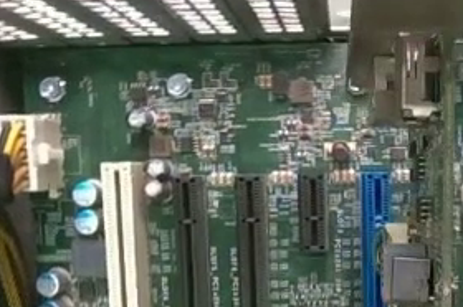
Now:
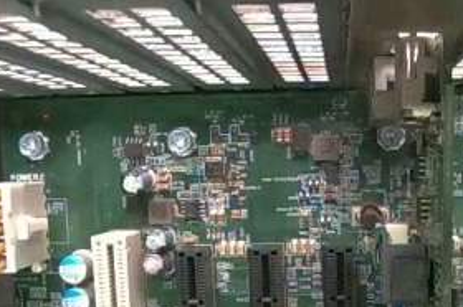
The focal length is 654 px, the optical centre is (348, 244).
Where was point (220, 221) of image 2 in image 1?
[211, 155]
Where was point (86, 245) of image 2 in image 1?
[96, 173]
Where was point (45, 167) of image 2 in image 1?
[61, 108]
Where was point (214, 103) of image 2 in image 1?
[206, 53]
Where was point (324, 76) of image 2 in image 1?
[299, 26]
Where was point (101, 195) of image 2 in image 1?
[109, 132]
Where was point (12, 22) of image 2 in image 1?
out of view
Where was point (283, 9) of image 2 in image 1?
out of view
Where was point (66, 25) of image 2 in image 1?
out of view
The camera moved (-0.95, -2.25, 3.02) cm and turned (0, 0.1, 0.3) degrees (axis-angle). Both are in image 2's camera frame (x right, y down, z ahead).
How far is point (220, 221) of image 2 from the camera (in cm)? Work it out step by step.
In image 1: (211, 155)
Lens distortion: small
Corrected for the turn = (211, 155) rotated by (0, -0.1, -0.3) degrees = (209, 156)
Shift in y = 156 - 221 = -65 px
Pixels from centre = 156 - 244 = -88 px
Depth = (focal length · move down - pixels from centre · move ahead) / shift = (654 · (-2.25) - (-88) · 3.02) / (-65) = (-1471.5 - (-265.76)) / (-65) = -1205.74 / (-65) = 18.5 cm
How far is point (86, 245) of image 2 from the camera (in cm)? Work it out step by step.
In image 1: (96, 173)
Lens distortion: small
Corrected for the turn = (96, 173) rotated by (0, -0.1, -0.3) degrees = (94, 174)
Shift in y = 174 - 245 = -71 px
Pixels from centre = 174 - 244 = -70 px
Depth = (focal length · move down - pixels from centre · move ahead) / shift = (654 · (-2.25) - (-70) · 3.02) / (-71) = (-1471.5 - (-211.4)) / (-71) = -1260.1 / (-71) = 17.7 cm
